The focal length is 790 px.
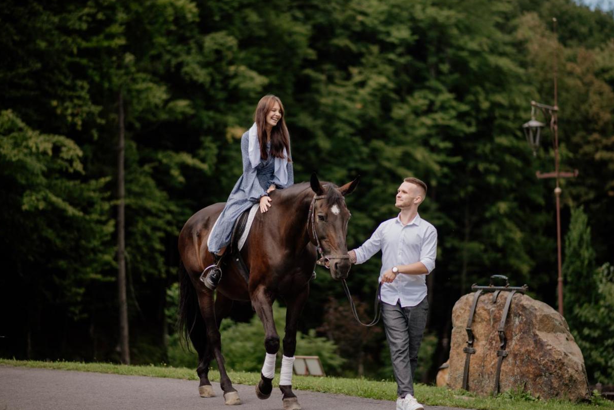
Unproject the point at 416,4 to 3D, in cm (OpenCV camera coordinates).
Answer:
(466, -856, 3360)

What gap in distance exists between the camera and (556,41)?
39.5 metres

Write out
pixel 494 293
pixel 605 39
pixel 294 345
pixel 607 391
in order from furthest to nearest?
pixel 605 39 → pixel 607 391 → pixel 494 293 → pixel 294 345

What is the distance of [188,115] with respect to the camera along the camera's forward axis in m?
27.6

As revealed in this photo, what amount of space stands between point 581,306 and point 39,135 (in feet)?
67.7

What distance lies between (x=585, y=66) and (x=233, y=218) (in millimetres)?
34454

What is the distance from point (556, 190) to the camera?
899 inches

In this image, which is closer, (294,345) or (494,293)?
(294,345)

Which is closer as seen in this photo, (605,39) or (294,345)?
(294,345)

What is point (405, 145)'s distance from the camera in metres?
31.2

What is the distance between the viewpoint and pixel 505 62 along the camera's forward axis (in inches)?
1323

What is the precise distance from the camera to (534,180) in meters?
36.3

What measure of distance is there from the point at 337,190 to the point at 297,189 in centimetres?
77

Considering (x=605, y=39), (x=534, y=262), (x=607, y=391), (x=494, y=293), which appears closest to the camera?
(x=494, y=293)

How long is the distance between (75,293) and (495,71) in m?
20.6

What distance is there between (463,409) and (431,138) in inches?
968

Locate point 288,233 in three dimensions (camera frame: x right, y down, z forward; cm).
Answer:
(-19, 29, 816)

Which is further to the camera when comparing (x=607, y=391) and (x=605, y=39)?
(x=605, y=39)

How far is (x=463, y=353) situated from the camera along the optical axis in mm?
10165

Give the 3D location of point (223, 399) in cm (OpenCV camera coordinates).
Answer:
(-95, 221, 898)

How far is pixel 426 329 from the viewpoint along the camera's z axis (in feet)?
112

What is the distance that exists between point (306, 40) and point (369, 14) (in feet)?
12.6

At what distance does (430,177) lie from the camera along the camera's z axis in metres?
32.0
